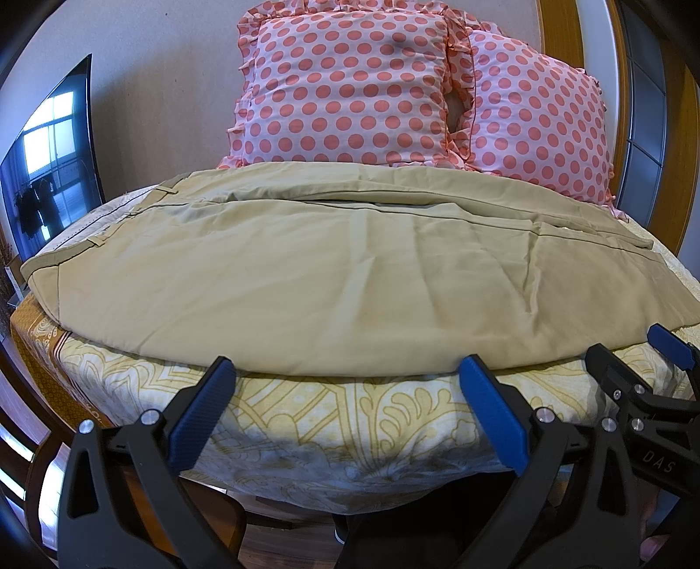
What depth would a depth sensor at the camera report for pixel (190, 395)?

7.8 centimetres.

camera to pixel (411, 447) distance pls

9.4 centimetres.

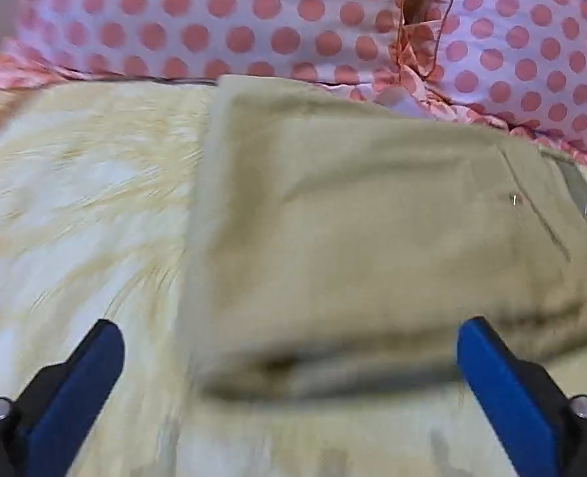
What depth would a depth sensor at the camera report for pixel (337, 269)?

19.9 centimetres.

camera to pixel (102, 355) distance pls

10.1 centimetres.

